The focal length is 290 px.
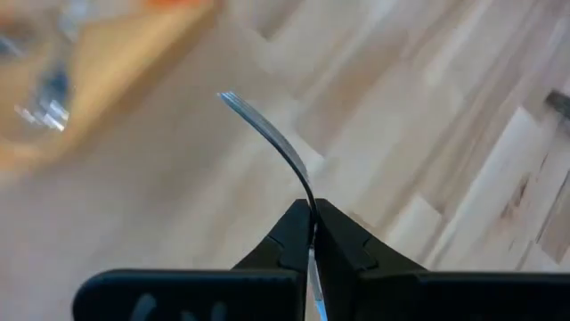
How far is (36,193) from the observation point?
0.184m

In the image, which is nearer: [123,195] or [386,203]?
[123,195]

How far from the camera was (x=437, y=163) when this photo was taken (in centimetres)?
24.9

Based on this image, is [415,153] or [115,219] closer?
[115,219]

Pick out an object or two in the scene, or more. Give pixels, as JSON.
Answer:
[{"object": "fork", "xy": [266, 134]}]

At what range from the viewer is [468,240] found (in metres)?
0.253

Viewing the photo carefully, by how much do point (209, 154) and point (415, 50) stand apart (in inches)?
7.67

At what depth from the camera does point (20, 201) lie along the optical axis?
0.598 ft

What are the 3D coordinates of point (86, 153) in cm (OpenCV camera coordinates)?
(-13.4, -0.6, 19.1)

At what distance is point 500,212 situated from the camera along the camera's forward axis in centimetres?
26.2

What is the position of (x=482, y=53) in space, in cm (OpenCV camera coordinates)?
(18.0, -10.1, 26.3)

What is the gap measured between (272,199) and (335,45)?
133mm

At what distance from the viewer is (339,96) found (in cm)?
23.2

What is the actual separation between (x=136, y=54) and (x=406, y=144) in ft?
0.715

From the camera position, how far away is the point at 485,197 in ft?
0.849

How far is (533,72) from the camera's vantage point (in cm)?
27.6

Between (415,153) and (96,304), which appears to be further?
(415,153)

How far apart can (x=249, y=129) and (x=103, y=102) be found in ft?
0.327
